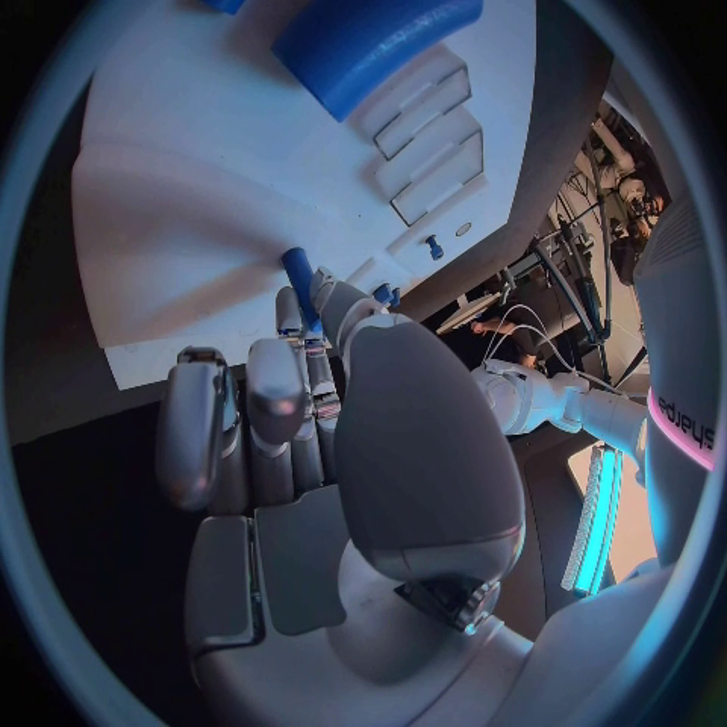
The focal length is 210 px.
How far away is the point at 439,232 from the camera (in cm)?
18.9

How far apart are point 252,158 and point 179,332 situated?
12.3cm

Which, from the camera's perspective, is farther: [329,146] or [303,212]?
[303,212]

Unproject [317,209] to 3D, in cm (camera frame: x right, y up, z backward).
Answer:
(-2.5, 7.5, -11.1)

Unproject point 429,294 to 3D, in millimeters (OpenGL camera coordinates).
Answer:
(165, 125, -441)

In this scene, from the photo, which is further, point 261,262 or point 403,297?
point 403,297

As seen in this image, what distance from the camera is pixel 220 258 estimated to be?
0.098 meters

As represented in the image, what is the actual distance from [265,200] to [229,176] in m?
0.023

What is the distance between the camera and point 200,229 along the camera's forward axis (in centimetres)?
7.7

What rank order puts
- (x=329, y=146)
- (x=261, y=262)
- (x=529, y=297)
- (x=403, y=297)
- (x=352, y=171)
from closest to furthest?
(x=329, y=146)
(x=352, y=171)
(x=261, y=262)
(x=403, y=297)
(x=529, y=297)

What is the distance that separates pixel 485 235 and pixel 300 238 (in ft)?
0.935

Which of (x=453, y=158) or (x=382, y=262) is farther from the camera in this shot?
(x=382, y=262)

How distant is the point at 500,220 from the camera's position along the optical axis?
0.230 meters

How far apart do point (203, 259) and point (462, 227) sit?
24.9 cm

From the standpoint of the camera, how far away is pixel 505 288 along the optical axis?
1.151 metres

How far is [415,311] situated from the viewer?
513mm

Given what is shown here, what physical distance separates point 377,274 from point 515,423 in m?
0.310

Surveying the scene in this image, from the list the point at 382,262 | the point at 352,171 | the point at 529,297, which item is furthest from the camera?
the point at 529,297

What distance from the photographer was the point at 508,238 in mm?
316

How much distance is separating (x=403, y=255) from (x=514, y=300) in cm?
158.4

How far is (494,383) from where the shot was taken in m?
0.291

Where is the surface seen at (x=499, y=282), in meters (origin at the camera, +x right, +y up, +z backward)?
(1.108, 0.501, -1.320)

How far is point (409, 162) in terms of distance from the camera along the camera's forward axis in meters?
0.091
